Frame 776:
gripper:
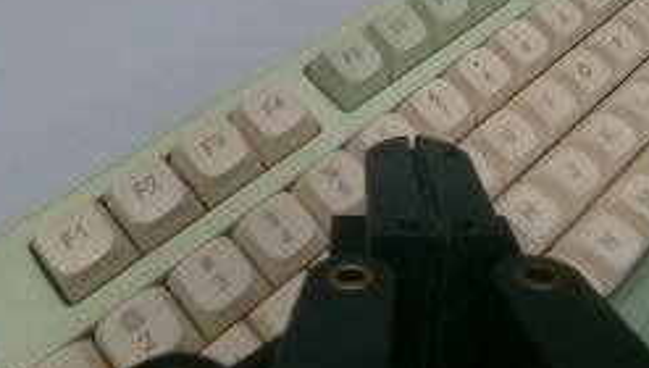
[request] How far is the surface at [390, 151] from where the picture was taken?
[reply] 9.6 centimeters
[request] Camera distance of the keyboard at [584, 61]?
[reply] 17.1 centimeters
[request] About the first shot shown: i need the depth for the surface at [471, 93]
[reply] 16.3 centimeters
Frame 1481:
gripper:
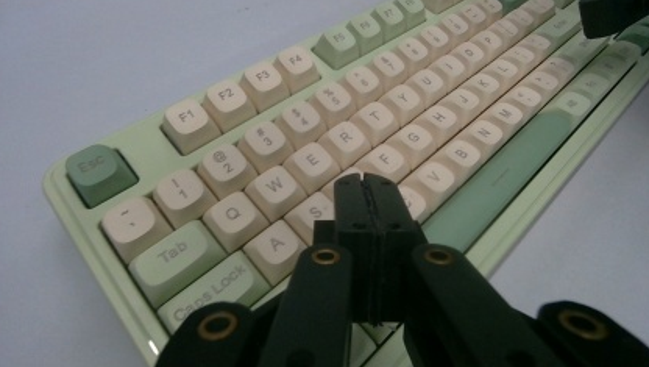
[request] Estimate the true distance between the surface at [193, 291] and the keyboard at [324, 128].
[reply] 8.2 centimeters
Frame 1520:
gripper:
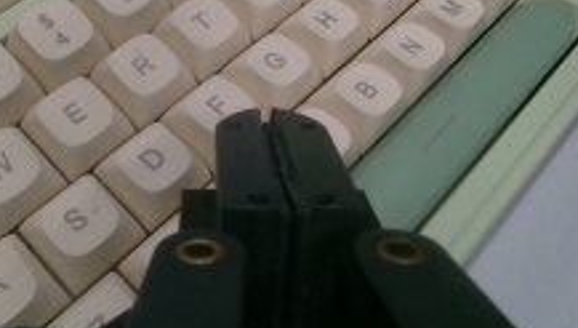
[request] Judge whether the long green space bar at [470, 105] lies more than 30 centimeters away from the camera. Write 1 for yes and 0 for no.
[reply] 0
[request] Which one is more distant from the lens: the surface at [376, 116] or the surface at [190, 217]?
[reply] the surface at [376, 116]
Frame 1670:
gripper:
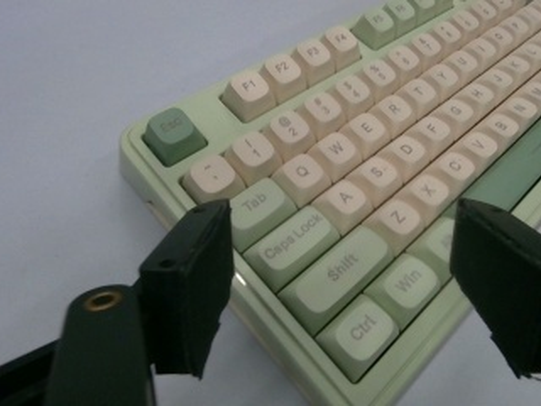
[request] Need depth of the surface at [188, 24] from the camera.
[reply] 24.7 centimeters
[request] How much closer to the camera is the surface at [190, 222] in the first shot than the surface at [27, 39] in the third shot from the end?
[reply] 7.0 centimeters
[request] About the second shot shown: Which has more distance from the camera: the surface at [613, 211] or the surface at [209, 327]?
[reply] the surface at [613, 211]
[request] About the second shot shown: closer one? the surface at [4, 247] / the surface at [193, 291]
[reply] the surface at [193, 291]
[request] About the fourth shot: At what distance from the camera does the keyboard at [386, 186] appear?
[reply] 14.1 centimeters
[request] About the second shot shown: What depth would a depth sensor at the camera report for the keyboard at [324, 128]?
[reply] 14.8 centimeters
